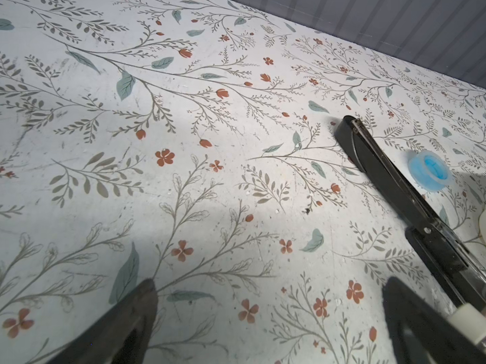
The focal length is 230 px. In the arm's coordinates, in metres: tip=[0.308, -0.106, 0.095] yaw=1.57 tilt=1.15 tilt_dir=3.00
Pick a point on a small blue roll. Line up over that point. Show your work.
Small blue roll: pixel (429, 170)
Where the gripper would land: (230, 317)
Gap right in the image ≈ 0.235 m
Gap up in the image ≈ 0.148 m
Image right, in the arm's axes = (cos(yaw), sin(yaw)) = (cos(1.57), sin(1.57)) = (0.001, 1.000)
Image up, in the arm's axes = (-sin(yaw), cos(yaw)) = (-1.000, 0.001)
Move = gap right · image right + gap up · image up = 0.235 · (0.001, 1.000) + 0.148 · (-1.000, 0.001) = (-0.148, 0.235) m
Target = tip + move = (0.308, -0.106) + (-0.148, 0.235) = (0.160, 0.129) m
Distance to move = √((-0.148)² + 0.235²) = 0.278 m
Lined up to begin with (within 0.02 m)? 0.278 ≥ 0.02, so no
